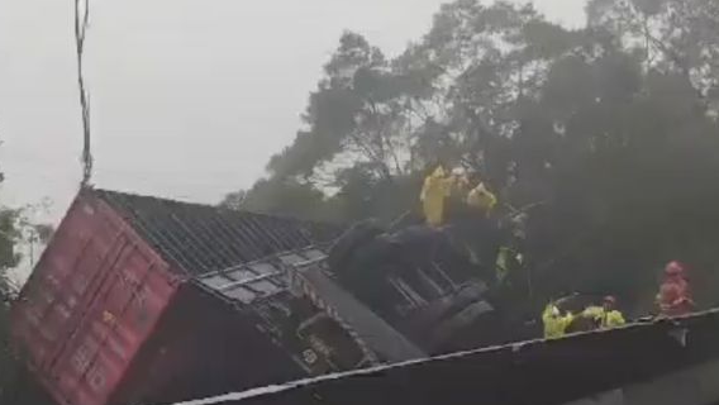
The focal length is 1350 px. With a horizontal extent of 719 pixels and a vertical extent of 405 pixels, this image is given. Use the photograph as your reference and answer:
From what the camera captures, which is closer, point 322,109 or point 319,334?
point 319,334

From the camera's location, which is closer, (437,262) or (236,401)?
(236,401)

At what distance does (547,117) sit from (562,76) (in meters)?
2.29

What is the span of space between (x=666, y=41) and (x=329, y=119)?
18.5 meters

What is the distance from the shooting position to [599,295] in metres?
36.1

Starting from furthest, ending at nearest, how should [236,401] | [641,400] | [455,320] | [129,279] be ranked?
[455,320] → [129,279] → [641,400] → [236,401]

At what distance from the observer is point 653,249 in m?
40.5

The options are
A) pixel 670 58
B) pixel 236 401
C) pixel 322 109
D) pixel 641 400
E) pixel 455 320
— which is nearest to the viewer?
pixel 236 401

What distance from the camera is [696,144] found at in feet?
140

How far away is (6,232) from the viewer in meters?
20.0

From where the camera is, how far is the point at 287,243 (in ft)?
68.9

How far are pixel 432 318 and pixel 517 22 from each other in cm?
2913

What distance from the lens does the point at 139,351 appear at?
17.2 m

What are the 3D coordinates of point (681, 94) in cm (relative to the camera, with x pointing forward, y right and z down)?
(4518, 1083, -364)

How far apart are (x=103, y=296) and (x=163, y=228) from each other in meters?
1.26

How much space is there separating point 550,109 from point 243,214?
77.2 feet

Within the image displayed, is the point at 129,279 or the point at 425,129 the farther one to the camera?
the point at 425,129

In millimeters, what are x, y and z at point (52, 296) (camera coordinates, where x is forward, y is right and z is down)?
(18343, -4133, 1275)

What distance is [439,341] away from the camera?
815 inches

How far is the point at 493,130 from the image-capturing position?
43515 mm

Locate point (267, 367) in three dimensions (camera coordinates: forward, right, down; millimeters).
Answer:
(17954, -1221, 2200)

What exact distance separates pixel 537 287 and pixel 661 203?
12716 mm

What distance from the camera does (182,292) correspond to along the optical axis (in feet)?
56.0
